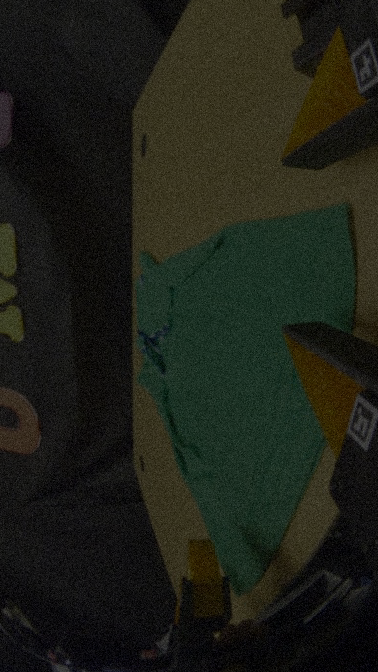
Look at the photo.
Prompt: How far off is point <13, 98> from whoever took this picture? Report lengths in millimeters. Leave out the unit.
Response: 493

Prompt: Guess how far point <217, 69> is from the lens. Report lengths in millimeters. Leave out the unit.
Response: 242

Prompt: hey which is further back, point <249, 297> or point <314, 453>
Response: point <249, 297>

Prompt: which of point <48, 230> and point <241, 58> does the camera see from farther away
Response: point <48, 230>

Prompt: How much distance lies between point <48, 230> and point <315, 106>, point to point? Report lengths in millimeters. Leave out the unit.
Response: 797

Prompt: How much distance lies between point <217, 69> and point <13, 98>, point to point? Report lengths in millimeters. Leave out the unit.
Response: 679

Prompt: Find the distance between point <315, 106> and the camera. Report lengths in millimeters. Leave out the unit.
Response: 91

